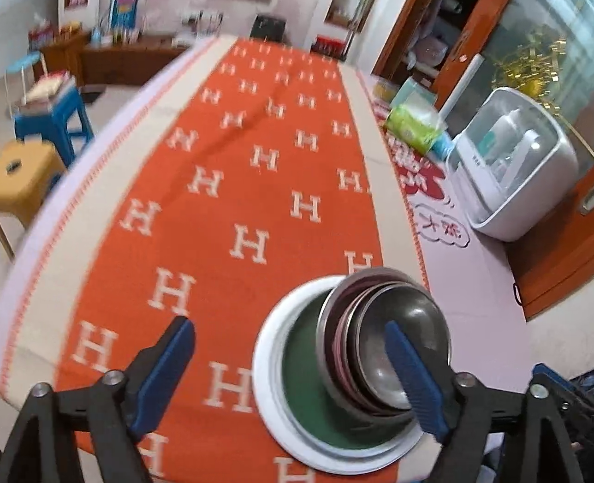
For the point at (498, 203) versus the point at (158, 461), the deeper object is the point at (498, 203).
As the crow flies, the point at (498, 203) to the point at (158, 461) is 25 in.
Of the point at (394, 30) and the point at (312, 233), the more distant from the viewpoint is the point at (394, 30).
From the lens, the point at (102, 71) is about 60 in away.
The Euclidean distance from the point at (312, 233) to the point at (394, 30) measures 64 in.
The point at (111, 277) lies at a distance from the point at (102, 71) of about 90 in.
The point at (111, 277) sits 10 in from the camera.
